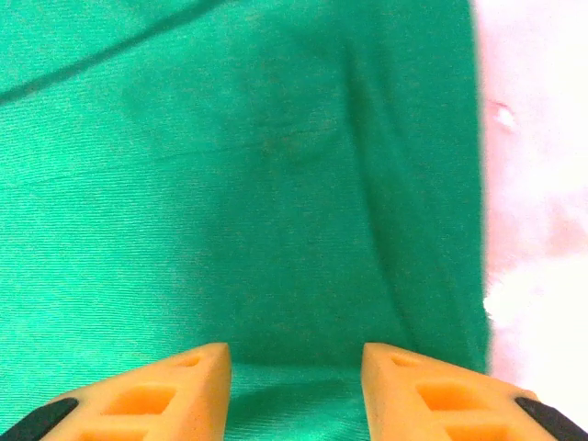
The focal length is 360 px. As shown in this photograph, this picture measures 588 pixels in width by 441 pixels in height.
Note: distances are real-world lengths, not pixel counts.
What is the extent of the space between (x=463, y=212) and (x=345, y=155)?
0.030 m

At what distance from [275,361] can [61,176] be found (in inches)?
3.06

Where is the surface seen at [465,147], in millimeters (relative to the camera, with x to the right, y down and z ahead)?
(39, -17, 81)

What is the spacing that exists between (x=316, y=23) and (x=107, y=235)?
3.03 inches

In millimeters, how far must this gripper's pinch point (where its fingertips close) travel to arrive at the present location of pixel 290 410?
18

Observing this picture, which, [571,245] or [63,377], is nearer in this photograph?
[571,245]

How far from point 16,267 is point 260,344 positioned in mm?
76

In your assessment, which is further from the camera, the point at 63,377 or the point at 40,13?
the point at 63,377

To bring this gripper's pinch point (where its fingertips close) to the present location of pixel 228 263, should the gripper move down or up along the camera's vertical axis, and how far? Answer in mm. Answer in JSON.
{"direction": "up", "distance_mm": 25}

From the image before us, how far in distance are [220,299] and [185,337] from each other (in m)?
0.017

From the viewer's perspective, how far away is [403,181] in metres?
0.082

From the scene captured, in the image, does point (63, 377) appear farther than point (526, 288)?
Yes

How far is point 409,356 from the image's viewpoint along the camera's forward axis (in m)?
0.081

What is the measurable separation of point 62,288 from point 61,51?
65mm

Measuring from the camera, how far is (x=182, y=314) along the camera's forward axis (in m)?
0.101

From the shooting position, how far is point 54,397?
11.3 cm

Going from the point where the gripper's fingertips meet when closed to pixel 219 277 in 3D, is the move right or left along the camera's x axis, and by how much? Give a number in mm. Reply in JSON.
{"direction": "left", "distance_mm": 21}

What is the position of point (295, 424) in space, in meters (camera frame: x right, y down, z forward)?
(0.000, 0.056, 0.100)

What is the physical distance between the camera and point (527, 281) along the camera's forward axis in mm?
87

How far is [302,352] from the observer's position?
3.84 inches

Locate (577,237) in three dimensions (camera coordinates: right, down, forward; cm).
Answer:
(6.6, 0.3, 8.3)

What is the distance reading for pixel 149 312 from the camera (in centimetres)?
10.3

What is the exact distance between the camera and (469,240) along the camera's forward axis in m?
0.085

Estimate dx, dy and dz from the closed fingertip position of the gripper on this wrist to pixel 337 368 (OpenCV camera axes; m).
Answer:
(0.011, 0.004, 0.004)

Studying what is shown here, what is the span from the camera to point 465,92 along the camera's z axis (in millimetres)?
80
